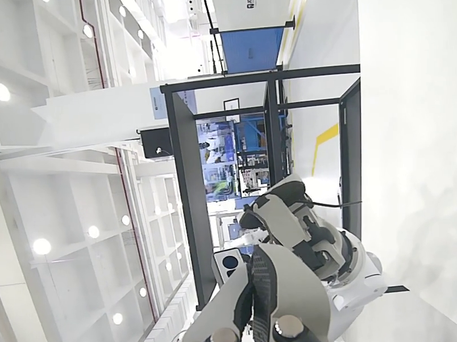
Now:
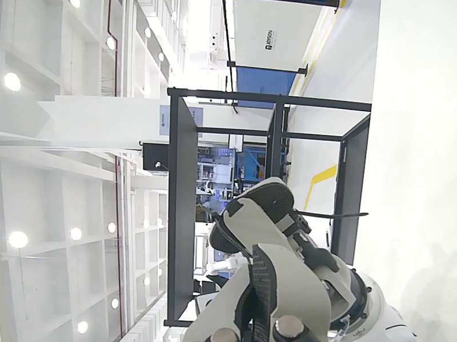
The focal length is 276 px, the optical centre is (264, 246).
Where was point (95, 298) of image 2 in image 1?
[124, 289]
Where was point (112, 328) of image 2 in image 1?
[145, 315]
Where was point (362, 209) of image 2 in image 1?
[366, 182]
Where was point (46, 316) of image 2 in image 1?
[84, 311]
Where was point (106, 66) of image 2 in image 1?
[88, 55]
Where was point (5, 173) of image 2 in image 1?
[15, 184]
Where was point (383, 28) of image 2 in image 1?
out of view
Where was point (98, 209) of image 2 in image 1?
[109, 204]
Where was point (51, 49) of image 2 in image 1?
[31, 51]
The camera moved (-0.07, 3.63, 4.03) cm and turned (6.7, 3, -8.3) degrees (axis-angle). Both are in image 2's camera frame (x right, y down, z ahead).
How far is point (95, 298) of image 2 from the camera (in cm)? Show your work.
Match in image 1: (124, 289)
Lens distortion: small
With the camera's turn undone = (124, 289) rotated by (-6.7, -3, 8.3) degrees = (95, 301)
Disparity in y = 301 - 298 = 3 px, too small to triangulate
Estimated depth ≈ 427.6 cm
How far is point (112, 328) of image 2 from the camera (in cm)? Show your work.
Match in image 1: (145, 315)
Lens distortion: small
With the camera's turn undone = (145, 315) rotated by (-6.7, -3, 8.3) degrees = (111, 332)
Disparity in y = 332 - 328 = 4 px, too small to triangulate
Estimated depth ≈ 468.6 cm
